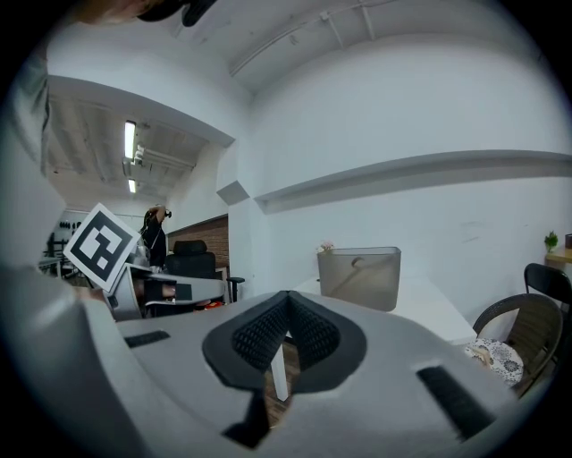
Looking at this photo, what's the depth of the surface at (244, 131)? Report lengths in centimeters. Estimated at 130.5 centimeters.
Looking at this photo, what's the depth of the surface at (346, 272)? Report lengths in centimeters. Estimated at 51.2 centimeters.
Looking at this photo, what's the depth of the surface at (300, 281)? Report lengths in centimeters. Estimated at 110.3 centimeters.
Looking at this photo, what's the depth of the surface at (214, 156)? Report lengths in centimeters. Estimated at 202.7 centimeters.
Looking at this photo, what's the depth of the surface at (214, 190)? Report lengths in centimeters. Estimated at 187.0 centimeters.
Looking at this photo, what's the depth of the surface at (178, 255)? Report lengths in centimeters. Estimated at 108.7 centimeters.
